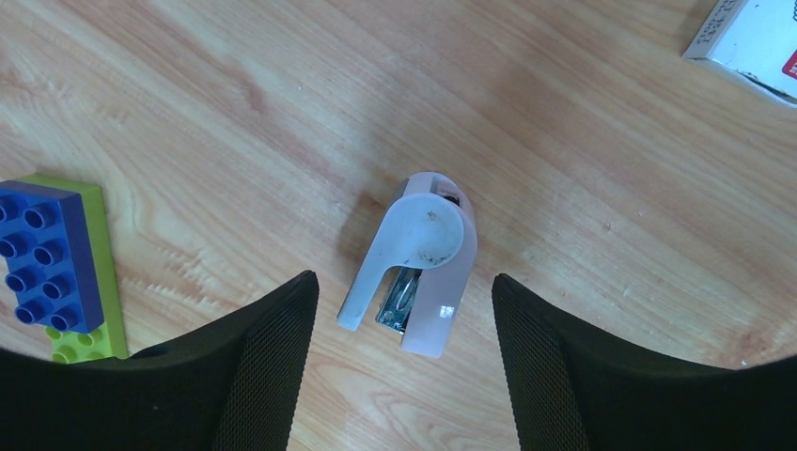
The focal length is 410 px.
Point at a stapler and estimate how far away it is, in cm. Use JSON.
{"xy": [424, 240], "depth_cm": 12.9}
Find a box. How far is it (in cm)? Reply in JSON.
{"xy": [742, 46], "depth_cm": 10.8}
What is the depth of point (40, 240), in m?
0.164
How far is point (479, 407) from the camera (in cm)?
18.5
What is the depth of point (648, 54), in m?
0.125
